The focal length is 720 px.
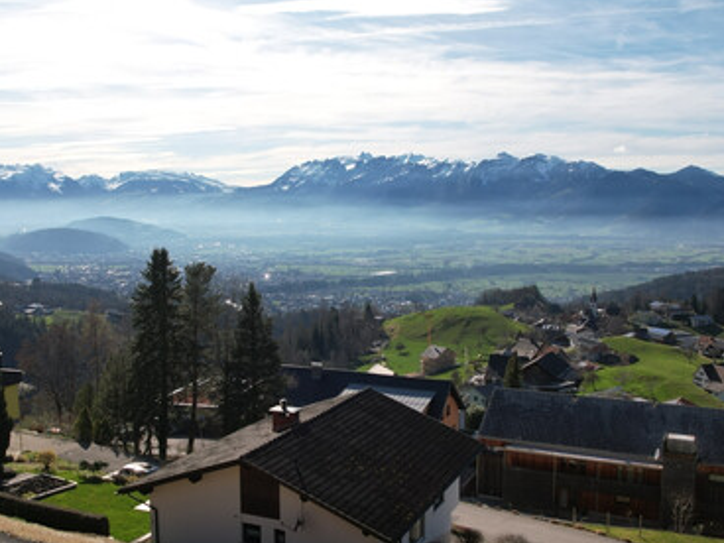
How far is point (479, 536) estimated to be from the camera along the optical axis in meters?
27.3

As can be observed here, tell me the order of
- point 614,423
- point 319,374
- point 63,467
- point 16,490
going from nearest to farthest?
point 16,490 < point 63,467 < point 614,423 < point 319,374

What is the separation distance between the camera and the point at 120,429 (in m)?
46.4

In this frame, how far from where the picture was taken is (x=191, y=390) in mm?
46331

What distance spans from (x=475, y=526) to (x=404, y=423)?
6.52 metres

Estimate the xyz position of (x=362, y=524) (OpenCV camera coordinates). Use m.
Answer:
(0.02, 6.99, 19.57)

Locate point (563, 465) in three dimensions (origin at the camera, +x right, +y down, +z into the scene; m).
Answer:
(11.80, 11.46, 42.40)

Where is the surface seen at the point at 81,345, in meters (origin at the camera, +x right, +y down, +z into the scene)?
(-24.81, 6.62, 62.58)

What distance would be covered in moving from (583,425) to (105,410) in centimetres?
3058

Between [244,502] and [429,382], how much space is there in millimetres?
29206

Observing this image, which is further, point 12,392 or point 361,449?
point 12,392

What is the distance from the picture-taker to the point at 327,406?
28085 mm

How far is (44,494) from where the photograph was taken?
1108 inches

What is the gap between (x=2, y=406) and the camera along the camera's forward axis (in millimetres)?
30281

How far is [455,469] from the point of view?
86.3ft

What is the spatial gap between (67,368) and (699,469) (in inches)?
1901

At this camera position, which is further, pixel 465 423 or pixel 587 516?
pixel 465 423

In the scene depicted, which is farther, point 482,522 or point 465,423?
point 465,423

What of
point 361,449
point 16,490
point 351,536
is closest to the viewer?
point 351,536

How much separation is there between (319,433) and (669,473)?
81.1 feet

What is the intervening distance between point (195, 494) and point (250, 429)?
187 inches

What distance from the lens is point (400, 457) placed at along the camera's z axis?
974 inches

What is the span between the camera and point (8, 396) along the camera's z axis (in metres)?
40.3
